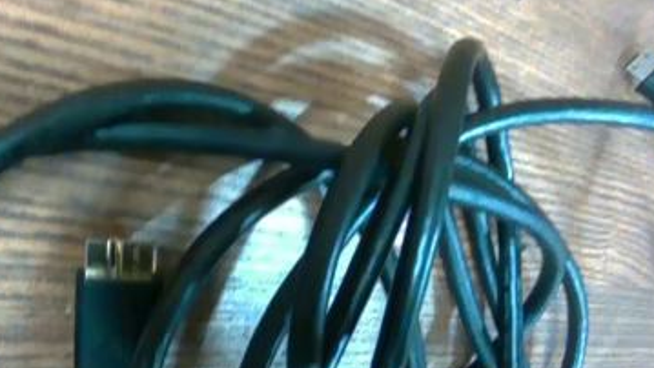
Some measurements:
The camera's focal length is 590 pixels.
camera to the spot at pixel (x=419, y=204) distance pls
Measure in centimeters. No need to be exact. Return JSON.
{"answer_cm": 10}

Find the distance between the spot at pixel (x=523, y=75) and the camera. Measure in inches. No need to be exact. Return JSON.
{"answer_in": 7}

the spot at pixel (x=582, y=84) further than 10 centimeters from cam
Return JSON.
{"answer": true}

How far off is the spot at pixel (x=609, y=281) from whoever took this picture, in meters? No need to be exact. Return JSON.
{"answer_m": 0.23}

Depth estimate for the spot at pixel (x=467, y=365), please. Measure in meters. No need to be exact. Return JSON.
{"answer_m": 0.18}

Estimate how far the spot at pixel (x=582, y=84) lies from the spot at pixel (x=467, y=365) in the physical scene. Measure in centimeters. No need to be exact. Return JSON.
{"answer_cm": 9}

